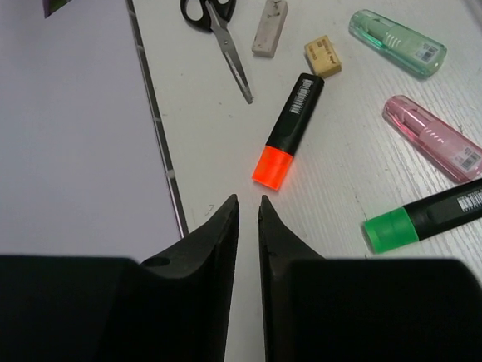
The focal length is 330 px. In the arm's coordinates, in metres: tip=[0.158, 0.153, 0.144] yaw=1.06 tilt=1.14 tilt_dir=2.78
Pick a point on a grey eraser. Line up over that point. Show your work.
Grey eraser: at (269, 27)
Going straight down, the gripper lands at: (304, 221)
Offset right in the picture ~ -0.026 m
Offset up in the picture ~ 0.181 m
Picture right, in the arm's axes = (cos(yaw), sin(yaw)) = (cos(1.06), sin(1.06)) = (0.489, 0.872)
Picture up, in the arm's axes = (-sin(yaw), cos(yaw)) = (-0.872, 0.489)
Move = offset right * picture right + offset up * picture up = -0.026 * (0.489, 0.872) + 0.181 * (-0.872, 0.489) = (-0.171, 0.066) m
New position = tip + move = (0.158, 0.153) + (-0.171, 0.066) = (-0.013, 0.219) m
Length of the move = sqrt((-0.171)**2 + 0.066**2) = 0.183 m
Lined up to begin with (within 0.02 m)? 0.183 >= 0.02, so no
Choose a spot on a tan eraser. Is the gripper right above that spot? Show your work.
Tan eraser: at (323, 56)
Going straight down, the gripper lands at: (304, 221)
Offset right in the picture ~ 0.024 m
Offset up in the picture ~ 0.139 m
Picture right, in the arm's axes = (cos(yaw), sin(yaw)) = (cos(1.06), sin(1.06)) = (0.489, 0.872)
Picture up, in the arm's axes = (-sin(yaw), cos(yaw)) = (-0.872, 0.489)
Move = offset right * picture right + offset up * picture up = 0.024 * (0.489, 0.872) + 0.139 * (-0.872, 0.489) = (-0.109, 0.089) m
New position = tip + move = (0.158, 0.153) + (-0.109, 0.089) = (0.049, 0.242) m
Length of the move = sqrt((-0.109)**2 + 0.089**2) = 0.141 m
Lined up (within 0.02 m)? 0.141 >= 0.02, so no
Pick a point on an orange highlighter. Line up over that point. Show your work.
Orange highlighter: at (288, 129)
Going straight down, the gripper lands at: (304, 221)
Offset right in the picture ~ -0.009 m
Offset up in the picture ~ 0.076 m
Picture right, in the arm's axes = (cos(yaw), sin(yaw)) = (cos(1.06), sin(1.06)) = (0.489, 0.872)
Picture up, in the arm's axes = (-sin(yaw), cos(yaw)) = (-0.872, 0.489)
Move = offset right * picture right + offset up * picture up = -0.009 * (0.489, 0.872) + 0.076 * (-0.872, 0.489) = (-0.071, 0.029) m
New position = tip + move = (0.158, 0.153) + (-0.071, 0.029) = (0.087, 0.182) m
Length of the move = sqrt((-0.071)**2 + 0.029**2) = 0.077 m
Lined up to begin with (within 0.02 m)? 0.077 >= 0.02, so no
